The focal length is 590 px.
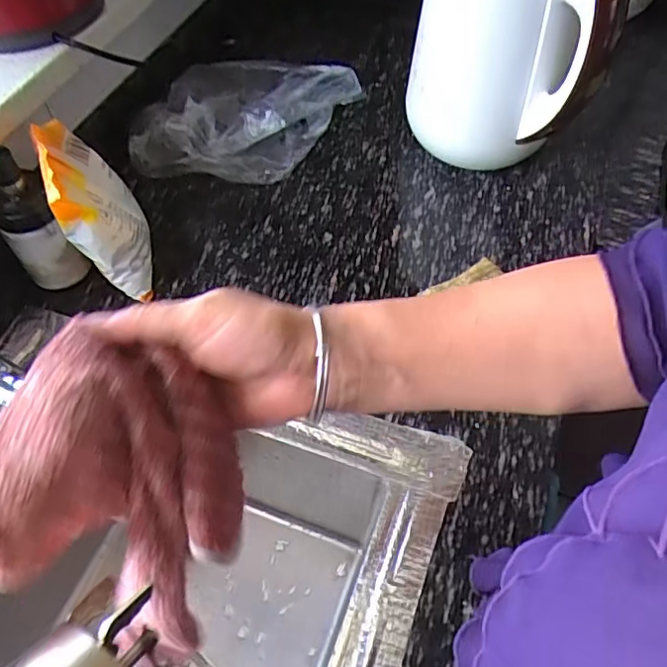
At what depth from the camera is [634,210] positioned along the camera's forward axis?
0.66 m

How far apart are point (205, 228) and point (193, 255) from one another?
0.121 feet

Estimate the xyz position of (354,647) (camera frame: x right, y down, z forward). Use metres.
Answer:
(0.016, 0.229, 0.428)

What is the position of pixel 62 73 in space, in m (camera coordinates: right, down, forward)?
(-0.261, -0.251, 0.566)

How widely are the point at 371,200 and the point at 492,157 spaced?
23.1cm

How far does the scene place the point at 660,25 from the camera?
83.0cm

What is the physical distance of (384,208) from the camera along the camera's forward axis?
2.198ft

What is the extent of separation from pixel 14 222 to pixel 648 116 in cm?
75.1

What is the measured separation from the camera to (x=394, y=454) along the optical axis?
511mm

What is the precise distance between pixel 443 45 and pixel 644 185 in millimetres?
289

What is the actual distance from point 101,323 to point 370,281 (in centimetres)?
36.8

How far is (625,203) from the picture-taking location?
0.67 metres

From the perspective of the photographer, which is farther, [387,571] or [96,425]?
[387,571]

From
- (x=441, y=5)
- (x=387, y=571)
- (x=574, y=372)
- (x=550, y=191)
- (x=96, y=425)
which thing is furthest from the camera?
(x=550, y=191)

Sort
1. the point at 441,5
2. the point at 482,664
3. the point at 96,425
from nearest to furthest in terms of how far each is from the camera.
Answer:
the point at 482,664
the point at 96,425
the point at 441,5

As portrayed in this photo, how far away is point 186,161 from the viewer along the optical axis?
66.2 centimetres

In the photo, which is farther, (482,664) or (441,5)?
(441,5)

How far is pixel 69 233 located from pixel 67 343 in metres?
0.30

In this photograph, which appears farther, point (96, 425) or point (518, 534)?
point (518, 534)

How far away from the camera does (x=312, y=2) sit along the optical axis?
896 mm

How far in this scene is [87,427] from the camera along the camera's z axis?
0.25 meters

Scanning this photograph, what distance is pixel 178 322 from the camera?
0.919 feet

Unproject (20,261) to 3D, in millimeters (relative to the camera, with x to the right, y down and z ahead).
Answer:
(-308, -71, 577)
